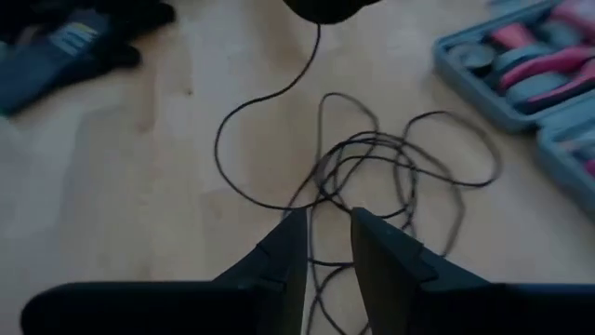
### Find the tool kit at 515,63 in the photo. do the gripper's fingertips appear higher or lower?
The gripper's fingertips are lower in the photo.

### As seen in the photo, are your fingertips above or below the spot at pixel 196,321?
In the photo, the fingertips are above the spot at pixel 196,321.

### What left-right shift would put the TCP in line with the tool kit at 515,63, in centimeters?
To line the gripper up with the tool kit at 515,63, it needs to move 18.7 centimeters to the right.

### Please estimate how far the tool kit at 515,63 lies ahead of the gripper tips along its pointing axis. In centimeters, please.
The approach depth from the fingertips to the tool kit at 515,63 is about 19.3 centimeters.

